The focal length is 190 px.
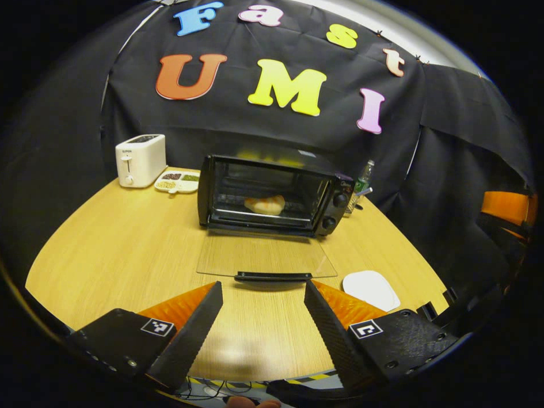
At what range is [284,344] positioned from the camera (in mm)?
184

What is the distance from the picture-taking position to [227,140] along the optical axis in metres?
0.687

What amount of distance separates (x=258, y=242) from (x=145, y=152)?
42.3 centimetres

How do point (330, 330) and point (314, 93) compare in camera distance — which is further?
point (314, 93)

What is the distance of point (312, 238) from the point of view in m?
0.427

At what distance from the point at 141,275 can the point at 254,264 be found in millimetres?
209

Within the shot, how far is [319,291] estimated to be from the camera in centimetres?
11.9

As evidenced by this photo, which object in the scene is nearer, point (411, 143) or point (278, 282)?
point (278, 282)

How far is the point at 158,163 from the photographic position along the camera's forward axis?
524 millimetres

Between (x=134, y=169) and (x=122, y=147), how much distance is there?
8.6 cm

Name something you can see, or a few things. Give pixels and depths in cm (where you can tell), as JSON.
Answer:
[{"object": "door handle", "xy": [273, 277], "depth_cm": 26.3}, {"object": "bottle", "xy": [363, 179], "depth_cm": 63.9}, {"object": "white toaster", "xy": [140, 160], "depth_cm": 41.0}, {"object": "white plate", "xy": [371, 290], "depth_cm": 28.4}, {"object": "black electric oven", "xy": [270, 194]}]

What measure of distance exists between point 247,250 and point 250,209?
10.1 centimetres

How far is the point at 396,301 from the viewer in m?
0.257

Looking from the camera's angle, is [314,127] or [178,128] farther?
[314,127]

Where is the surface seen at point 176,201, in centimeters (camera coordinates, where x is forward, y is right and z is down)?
(45.2, -25.9, -0.8)

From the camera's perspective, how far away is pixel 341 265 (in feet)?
1.178

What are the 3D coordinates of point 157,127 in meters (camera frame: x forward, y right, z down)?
(0.592, -0.471, -0.364)

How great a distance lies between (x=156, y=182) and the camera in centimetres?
49.1
